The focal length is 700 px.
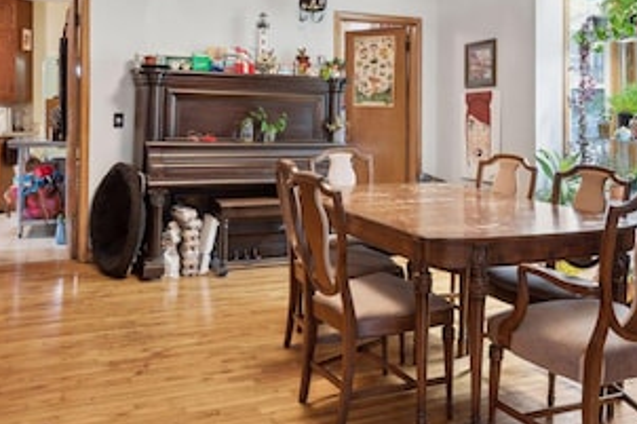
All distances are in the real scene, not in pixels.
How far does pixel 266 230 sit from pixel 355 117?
142 centimetres

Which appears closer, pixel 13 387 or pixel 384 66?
pixel 13 387

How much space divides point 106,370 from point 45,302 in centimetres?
134

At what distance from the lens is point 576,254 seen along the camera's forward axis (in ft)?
7.99

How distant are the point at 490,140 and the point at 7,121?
559 centimetres

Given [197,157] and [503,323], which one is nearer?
[503,323]

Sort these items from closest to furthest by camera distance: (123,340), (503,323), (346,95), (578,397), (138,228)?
(503,323) → (578,397) → (123,340) → (138,228) → (346,95)

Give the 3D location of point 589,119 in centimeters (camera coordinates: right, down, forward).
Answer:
(213, -72, 522)

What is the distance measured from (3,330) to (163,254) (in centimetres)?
133

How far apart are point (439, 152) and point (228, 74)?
2181 millimetres

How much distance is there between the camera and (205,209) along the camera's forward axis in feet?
18.4

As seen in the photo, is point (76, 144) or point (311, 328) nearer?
point (311, 328)

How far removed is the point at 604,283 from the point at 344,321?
0.97m

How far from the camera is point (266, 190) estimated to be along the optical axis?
19.1ft

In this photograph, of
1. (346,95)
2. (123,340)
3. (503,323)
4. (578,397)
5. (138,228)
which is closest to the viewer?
(503,323)

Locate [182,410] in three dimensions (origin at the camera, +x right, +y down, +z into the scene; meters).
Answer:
(-0.52, 0.76, 2.93)

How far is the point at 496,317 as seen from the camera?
247cm

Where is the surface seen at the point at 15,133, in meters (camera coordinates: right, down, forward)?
(-3.40, -0.92, 8.29)

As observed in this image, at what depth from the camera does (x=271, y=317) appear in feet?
13.6

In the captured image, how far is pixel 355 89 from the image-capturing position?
6337mm

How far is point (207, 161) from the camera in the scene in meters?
5.31

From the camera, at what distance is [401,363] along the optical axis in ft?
11.1

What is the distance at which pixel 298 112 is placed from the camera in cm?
598
